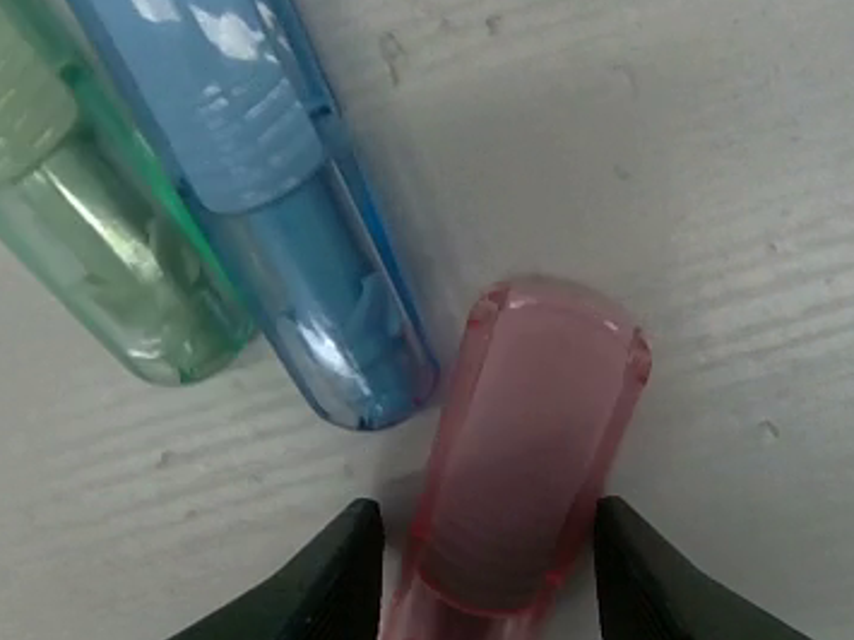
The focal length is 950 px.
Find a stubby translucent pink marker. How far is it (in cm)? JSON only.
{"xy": [552, 376], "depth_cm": 13.7}
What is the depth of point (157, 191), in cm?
13.1
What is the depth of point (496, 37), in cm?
13.1
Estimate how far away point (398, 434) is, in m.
0.149
